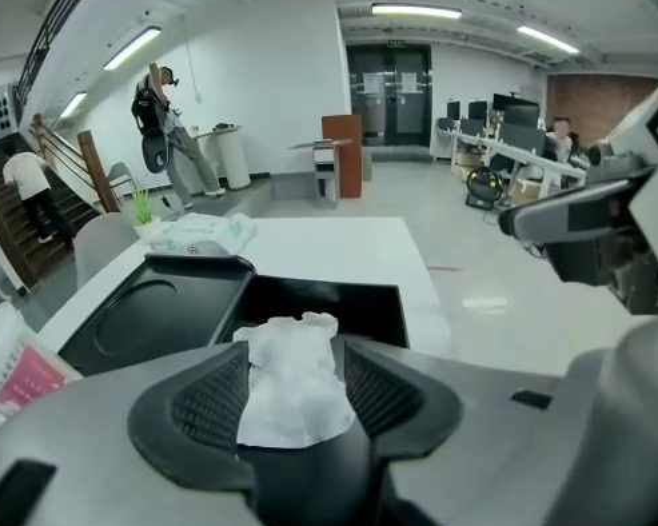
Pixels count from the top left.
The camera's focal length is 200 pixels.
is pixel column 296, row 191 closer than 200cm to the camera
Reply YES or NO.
NO
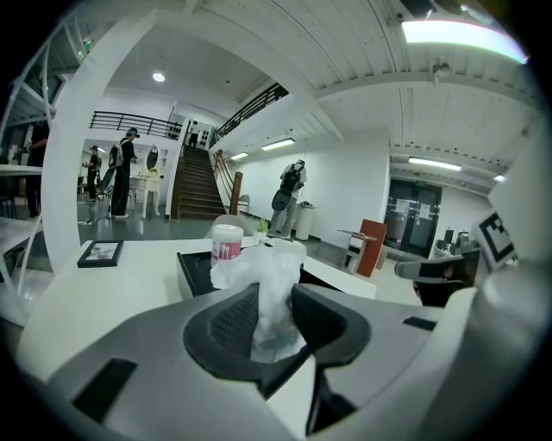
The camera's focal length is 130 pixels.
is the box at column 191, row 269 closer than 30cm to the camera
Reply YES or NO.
YES
